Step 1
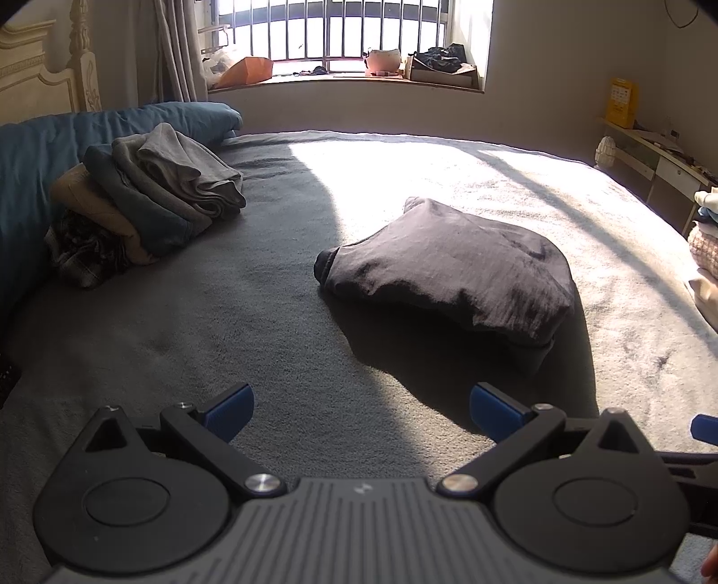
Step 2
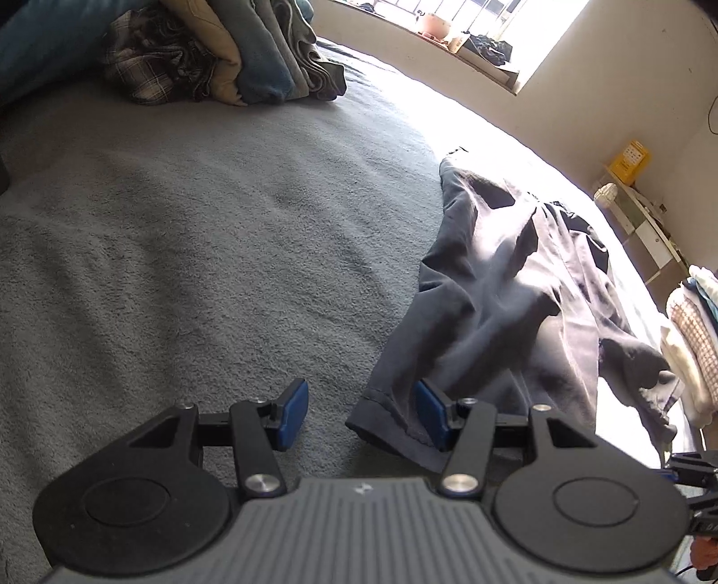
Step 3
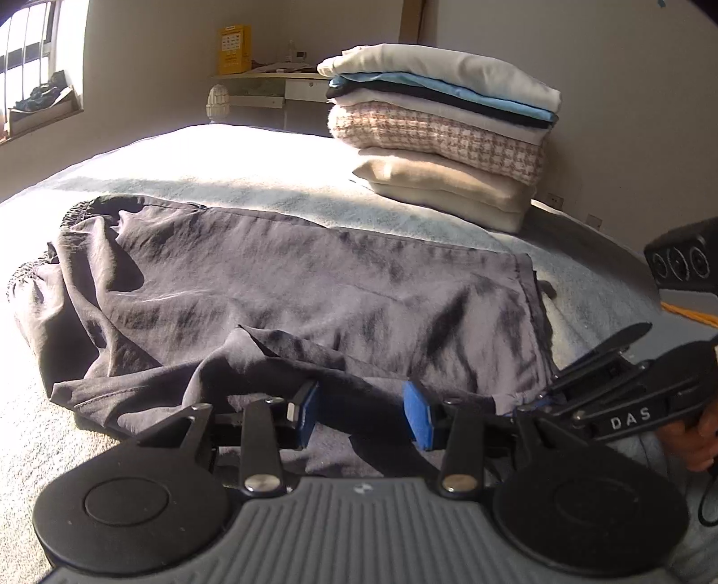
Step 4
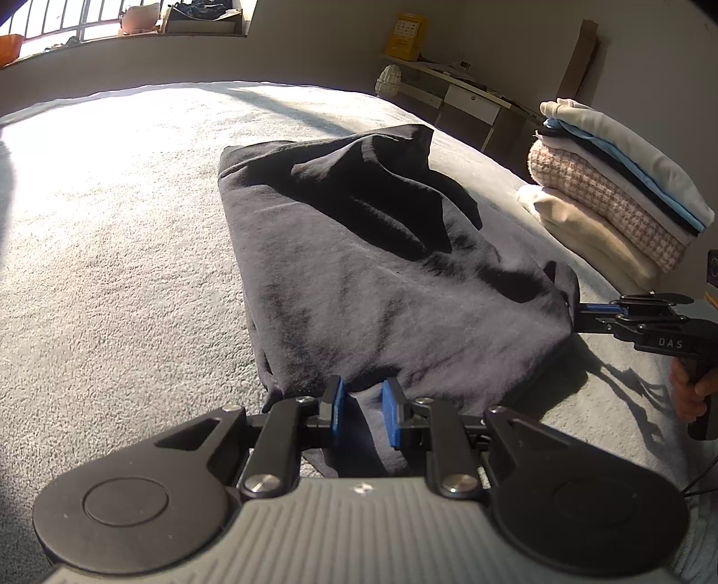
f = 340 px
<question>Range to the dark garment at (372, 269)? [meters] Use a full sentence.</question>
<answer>Relative to the camera, the dark garment at (372, 269) sits at a depth of 0.196 meters.</answer>
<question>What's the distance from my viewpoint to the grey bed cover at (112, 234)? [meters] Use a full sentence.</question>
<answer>The distance between the lens and the grey bed cover at (112, 234) is 0.185 meters.</answer>
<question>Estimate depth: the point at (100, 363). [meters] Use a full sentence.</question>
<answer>The camera sees the point at (100, 363) at a depth of 0.126 meters.</answer>
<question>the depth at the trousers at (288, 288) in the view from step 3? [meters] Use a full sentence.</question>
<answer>The distance between the lens and the trousers at (288, 288) in the view from step 3 is 0.269 meters.</answer>
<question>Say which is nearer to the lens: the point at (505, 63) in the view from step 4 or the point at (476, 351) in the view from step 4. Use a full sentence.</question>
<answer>Of the point at (505, 63) in the view from step 4 and the point at (476, 351) in the view from step 4, the one in front from the camera's view is the point at (476, 351) in the view from step 4.</answer>
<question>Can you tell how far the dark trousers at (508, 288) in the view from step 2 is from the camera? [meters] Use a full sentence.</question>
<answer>From where the picture was taken, the dark trousers at (508, 288) in the view from step 2 is about 0.286 meters away.</answer>
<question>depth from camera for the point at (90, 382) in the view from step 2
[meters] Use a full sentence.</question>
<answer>The distance between the lens and the point at (90, 382) in the view from step 2 is 0.125 meters.</answer>
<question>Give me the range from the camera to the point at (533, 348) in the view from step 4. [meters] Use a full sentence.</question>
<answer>The estimated depth of the point at (533, 348) in the view from step 4 from the camera is 0.192 meters.</answer>
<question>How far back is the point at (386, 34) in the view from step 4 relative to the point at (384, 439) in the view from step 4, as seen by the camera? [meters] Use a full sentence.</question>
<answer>Relative to the point at (384, 439) in the view from step 4, the point at (386, 34) in the view from step 4 is further back by 1.167 meters.</answer>
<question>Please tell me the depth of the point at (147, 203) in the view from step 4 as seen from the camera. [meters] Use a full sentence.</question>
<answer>The estimated depth of the point at (147, 203) in the view from step 4 from the camera is 0.224 meters.</answer>
